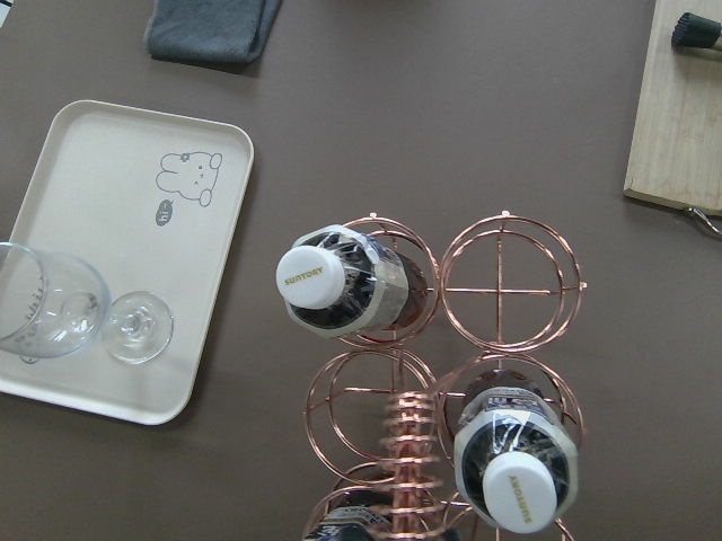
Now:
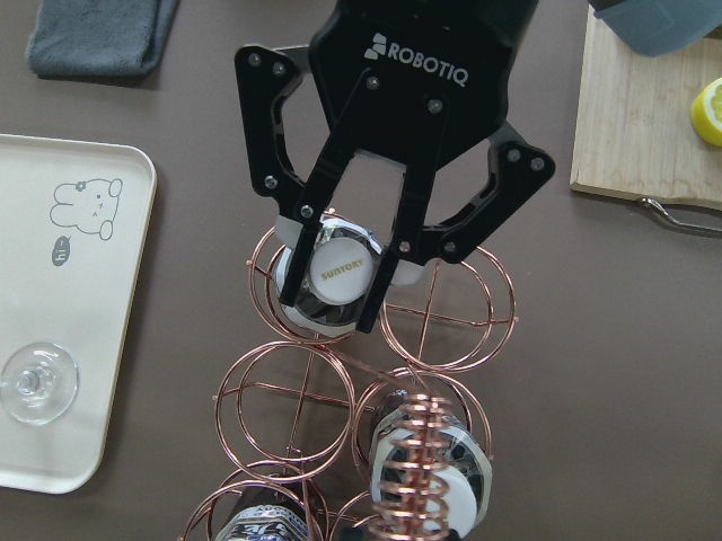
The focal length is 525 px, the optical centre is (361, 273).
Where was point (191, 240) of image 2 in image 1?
[280, 213]
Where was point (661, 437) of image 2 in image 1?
[692, 421]
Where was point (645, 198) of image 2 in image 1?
[691, 208]
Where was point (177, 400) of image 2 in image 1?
[260, 352]
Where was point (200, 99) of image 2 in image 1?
[295, 89]
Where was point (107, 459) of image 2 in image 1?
[194, 398]
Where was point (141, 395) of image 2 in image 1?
[228, 345]
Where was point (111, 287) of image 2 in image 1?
[207, 248]
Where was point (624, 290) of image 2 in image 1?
[667, 288]
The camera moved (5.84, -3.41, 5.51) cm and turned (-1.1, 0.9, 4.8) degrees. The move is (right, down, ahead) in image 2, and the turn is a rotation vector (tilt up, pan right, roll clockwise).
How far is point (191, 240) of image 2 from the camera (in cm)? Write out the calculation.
Match in image 1: (280, 213)
Lens distortion: small
Without the rotation = (280, 213) rotated by (1.1, -0.9, -4.8) degrees = (266, 210)
Shift in x = 266 - 191 = 75 px
Pixels from centre = 266 - 361 = -95 px
Depth = (focal length * move right - pixels from centre * move ahead) / shift = (525 * 5.84 - (-95) * 5.51) / 75 = (3066 - (-523.45)) / 75 = 3589.45 / 75 = 47.9 cm
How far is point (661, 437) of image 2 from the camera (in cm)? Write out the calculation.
Match in image 1: (692, 421)
Lens distortion: small
Without the rotation = (692, 421) rotated by (1.1, -0.9, -4.8) degrees = (690, 381)
Shift in y = 381 - 437 = -56 px
Pixels from centre = 381 - 273 = 108 px
Depth = (focal length * move down - pixels from centre * move ahead) / shift = (525 * (-3.41) - 108 * 5.51) / (-56) = (-1790.25 - 595.08) / (-56) = -2385.33 / (-56) = 42.6 cm
